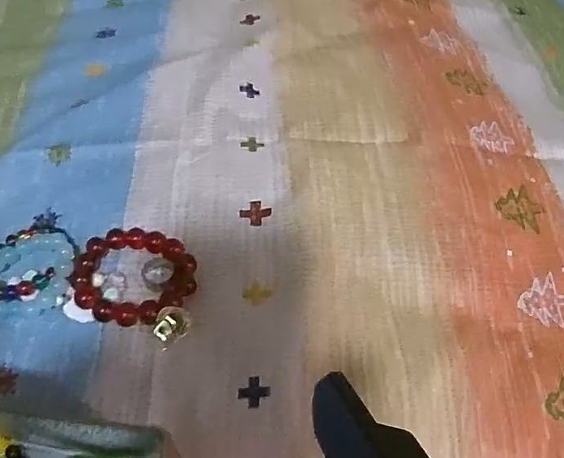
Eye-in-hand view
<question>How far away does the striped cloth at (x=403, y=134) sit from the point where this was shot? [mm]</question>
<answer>356 millimetres</answer>
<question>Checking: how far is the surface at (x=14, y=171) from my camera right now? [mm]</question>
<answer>329 millimetres</answer>
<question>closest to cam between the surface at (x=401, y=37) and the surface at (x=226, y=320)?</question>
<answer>The surface at (x=226, y=320)</answer>
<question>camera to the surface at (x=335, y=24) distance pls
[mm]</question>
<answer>447 millimetres</answer>
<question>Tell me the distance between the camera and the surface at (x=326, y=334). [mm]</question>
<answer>263 millimetres</answer>
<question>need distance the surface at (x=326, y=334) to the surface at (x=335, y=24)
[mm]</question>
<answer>310 millimetres</answer>
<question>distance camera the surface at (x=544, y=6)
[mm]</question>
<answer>516 millimetres</answer>
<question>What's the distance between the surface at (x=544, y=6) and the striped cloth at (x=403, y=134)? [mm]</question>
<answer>361 millimetres</answer>
